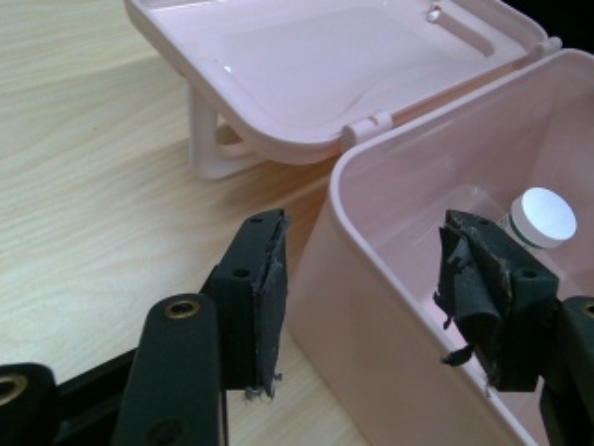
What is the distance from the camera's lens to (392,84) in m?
0.209

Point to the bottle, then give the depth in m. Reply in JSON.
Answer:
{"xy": [542, 216], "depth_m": 0.247}

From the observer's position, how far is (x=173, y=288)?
0.780 feet

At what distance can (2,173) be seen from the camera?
25.4 cm

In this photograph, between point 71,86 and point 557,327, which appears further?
point 71,86

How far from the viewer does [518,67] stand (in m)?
0.224

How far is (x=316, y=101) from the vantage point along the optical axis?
208 mm

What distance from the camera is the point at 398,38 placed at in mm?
264

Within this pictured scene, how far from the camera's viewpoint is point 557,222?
0.809 ft

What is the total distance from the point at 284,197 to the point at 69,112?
156 mm

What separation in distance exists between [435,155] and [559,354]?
0.536ft

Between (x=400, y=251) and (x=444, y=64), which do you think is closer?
(x=444, y=64)

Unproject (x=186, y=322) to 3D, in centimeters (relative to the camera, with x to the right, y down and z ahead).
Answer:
(-1.8, 1.7, 6.9)

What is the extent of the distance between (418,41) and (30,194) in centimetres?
26.0

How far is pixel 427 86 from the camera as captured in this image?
0.200 m

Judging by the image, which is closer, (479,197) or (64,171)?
(64,171)

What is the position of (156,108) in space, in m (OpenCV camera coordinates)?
(-0.101, -0.083, 0.302)

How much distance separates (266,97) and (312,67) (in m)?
0.044
